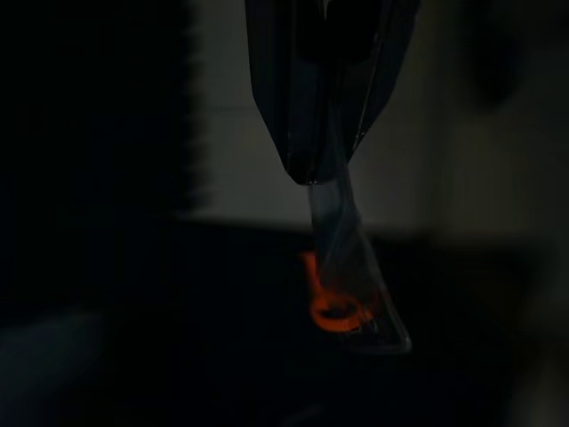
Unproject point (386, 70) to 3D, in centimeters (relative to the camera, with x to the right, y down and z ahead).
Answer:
(2.1, -3.1, 7.3)

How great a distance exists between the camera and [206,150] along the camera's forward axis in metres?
0.822

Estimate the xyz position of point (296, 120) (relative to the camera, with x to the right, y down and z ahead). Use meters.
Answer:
(0.003, -0.022, 0.080)

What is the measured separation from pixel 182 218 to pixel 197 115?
242 mm

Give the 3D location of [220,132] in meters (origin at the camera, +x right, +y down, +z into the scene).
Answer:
(-0.148, -0.199, 0.813)

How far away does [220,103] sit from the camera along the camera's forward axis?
2.647ft

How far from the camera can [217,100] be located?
809 millimetres

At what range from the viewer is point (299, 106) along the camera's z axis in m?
0.077

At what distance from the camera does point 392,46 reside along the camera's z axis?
0.069m

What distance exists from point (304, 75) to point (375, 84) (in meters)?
0.016

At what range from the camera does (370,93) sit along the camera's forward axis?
0.250ft

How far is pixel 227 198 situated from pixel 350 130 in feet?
2.488

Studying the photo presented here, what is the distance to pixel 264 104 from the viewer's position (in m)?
0.081

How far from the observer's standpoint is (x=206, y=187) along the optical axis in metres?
0.823

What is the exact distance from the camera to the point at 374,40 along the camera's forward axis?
6.7 centimetres
